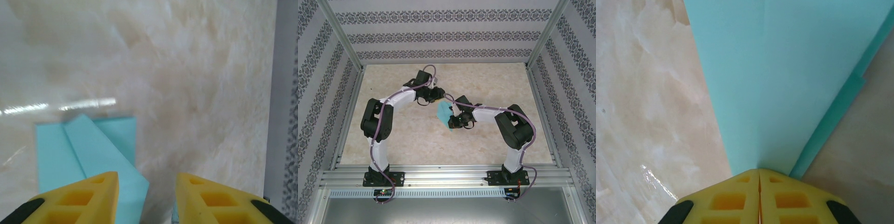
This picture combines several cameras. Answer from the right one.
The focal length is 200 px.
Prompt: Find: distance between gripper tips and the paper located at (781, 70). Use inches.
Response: 2.0in

